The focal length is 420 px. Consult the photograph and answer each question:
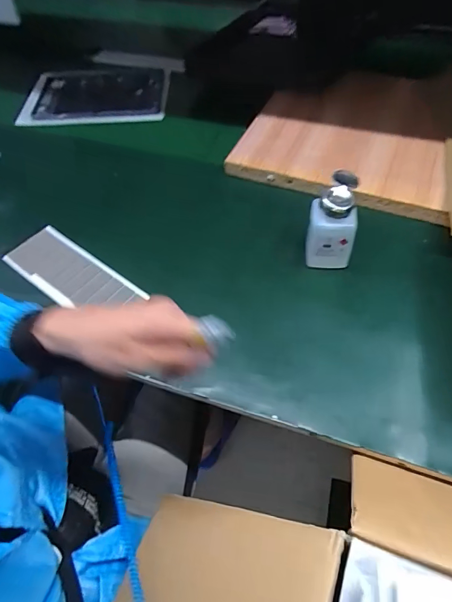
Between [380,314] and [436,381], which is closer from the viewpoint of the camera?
[436,381]

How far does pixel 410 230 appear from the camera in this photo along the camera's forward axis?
0.59 metres

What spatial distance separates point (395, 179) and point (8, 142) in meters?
0.74

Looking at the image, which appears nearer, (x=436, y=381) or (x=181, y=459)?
(x=436, y=381)

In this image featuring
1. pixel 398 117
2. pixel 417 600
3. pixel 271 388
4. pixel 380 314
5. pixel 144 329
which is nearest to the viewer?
pixel 417 600

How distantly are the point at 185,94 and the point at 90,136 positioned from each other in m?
0.26

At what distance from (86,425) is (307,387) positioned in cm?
38.8

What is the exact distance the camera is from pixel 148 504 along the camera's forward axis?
0.56m

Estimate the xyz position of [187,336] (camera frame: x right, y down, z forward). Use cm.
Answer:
(-3.0, 2.8, 33.0)

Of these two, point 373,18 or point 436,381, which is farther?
point 373,18

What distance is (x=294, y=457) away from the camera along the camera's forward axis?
44.45 inches

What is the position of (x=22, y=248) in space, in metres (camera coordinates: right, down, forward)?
(-0.298, -0.077, 0.615)

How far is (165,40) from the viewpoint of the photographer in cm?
106.6

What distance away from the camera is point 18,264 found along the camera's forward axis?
23.92 inches

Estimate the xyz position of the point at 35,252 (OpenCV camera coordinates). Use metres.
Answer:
(-0.279, -0.071, 0.617)

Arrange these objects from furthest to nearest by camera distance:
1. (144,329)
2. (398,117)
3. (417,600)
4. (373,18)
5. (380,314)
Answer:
(373,18) > (398,117) > (380,314) > (144,329) > (417,600)

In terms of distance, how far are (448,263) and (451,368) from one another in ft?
0.48

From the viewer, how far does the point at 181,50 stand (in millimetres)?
1056

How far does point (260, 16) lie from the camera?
3.355 ft

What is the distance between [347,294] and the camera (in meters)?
0.54

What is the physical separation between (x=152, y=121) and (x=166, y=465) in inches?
24.75

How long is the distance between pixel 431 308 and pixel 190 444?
38.4cm

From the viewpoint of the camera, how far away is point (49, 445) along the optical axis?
1.852 ft
